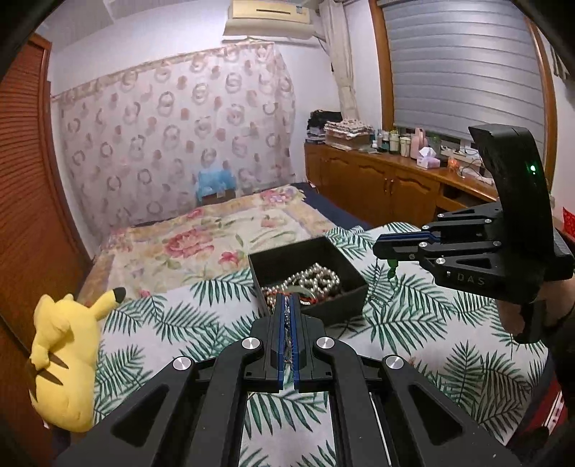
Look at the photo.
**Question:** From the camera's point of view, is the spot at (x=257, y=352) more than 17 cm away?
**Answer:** No.

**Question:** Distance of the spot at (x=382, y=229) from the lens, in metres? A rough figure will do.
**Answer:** I'd estimate 0.47 m.

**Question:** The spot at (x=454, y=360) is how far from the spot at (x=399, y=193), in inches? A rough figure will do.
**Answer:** Roughly 53 in in a straight line.

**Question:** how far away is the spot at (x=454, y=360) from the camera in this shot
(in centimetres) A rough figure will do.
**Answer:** 20 cm.

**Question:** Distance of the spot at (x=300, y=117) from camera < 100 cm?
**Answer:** No.

